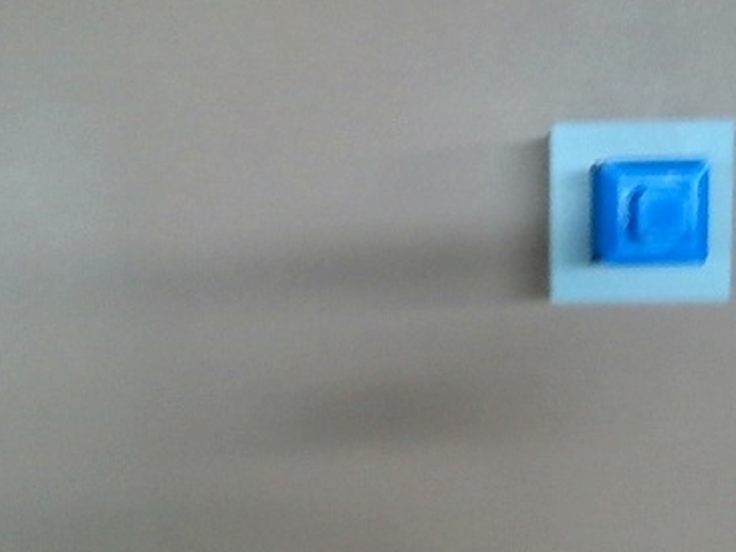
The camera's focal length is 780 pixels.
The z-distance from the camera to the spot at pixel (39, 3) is 0.517 meters.
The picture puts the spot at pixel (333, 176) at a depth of 0.490 meters.
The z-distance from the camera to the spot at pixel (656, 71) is 0.444 meters.
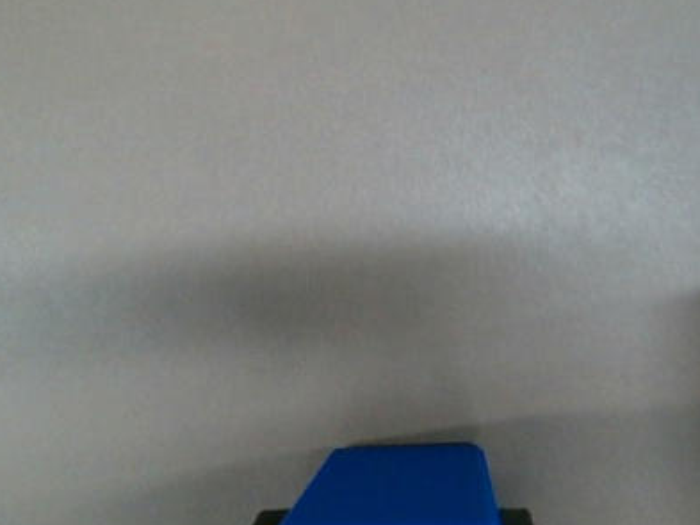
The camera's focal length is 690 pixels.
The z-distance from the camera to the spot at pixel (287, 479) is 0.208 meters.
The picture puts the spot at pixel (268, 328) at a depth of 0.209 meters.
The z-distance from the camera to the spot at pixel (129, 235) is 0.215 meters.
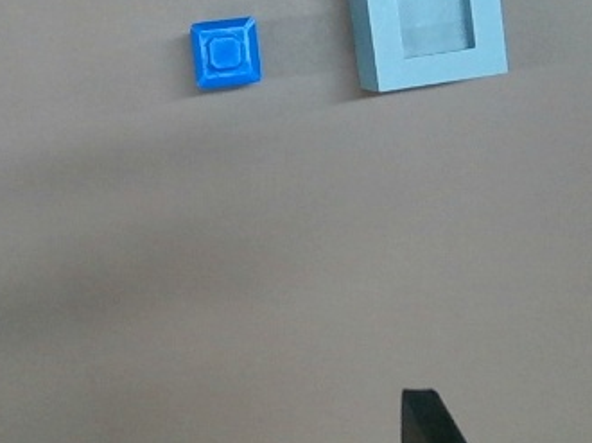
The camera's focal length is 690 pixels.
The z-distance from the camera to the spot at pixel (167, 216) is 0.560 meters.
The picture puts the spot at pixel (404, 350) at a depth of 0.594 meters.
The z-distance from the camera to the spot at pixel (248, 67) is 0.461 meters.
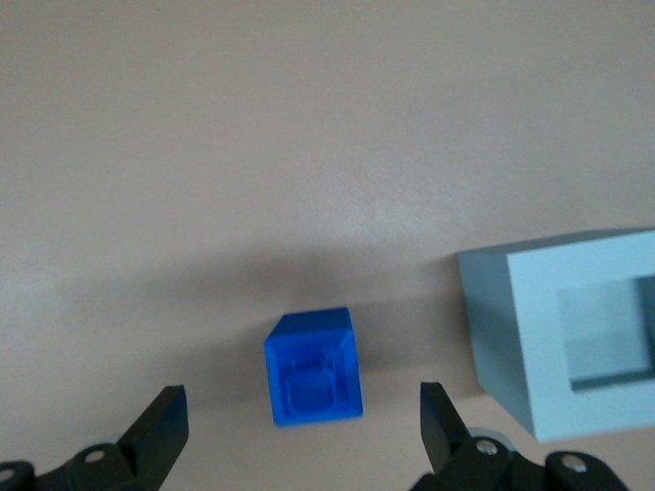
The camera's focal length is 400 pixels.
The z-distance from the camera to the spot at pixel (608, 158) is 0.265 meters.
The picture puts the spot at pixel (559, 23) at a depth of 0.268 meters.
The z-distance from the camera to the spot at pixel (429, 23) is 0.270 meters.
